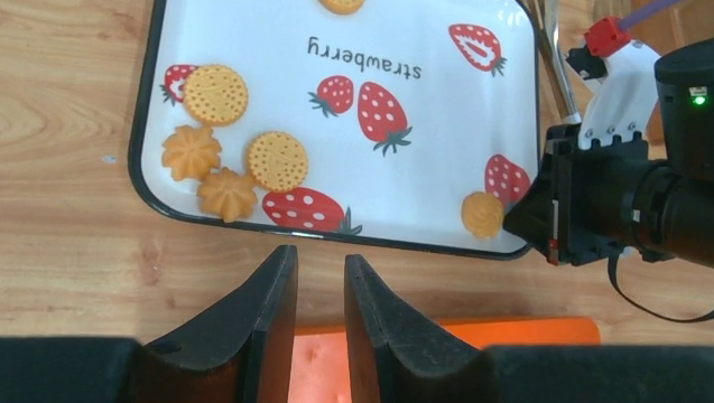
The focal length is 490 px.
What's the front-to-back distance from the spot at (128, 197) to the spot at (404, 8), relative to the camera (millimeters)? No need to be exact. Reply in plain English.
Answer:
The gap is 119 millimetres.
Between the spot at (137, 329) and the spot at (128, 197), what's the distance (millimeters)? No need to be exact. Reply in plain English.
Answer:
Best guess: 92 millimetres.
Given 460 millimetres, is the spot at (137, 329) nearer the camera than that? Answer yes or no.
Answer:
Yes
Find the real distance, not the image one, between the spot at (563, 152) and the spot at (557, 25). (Unit: millimeters) No need to be exact. Reply in plain English.
Answer:
About 242 millimetres apart.
hey which is further back, the spot at (563, 152) or the spot at (417, 260)
Reply in plain English.
Answer:
I'd go with the spot at (417, 260).
For this image, determine the depth of the spot at (346, 45). (Unit: millimeters) No need to be exact. Reply in plain English.
Answer:
The depth is 421 millimetres.
Find the depth of the spot at (557, 25). (Unit: millimeters) No need to be exact. Reply in plain English.
Answer:
About 514 millimetres from the camera.
If I drew a straight line from the spot at (417, 260) to the spot at (346, 45), how long would it be (millimeters)? No need to be exact. Reply in plain English.
Answer:
Roughly 195 millimetres in a straight line.
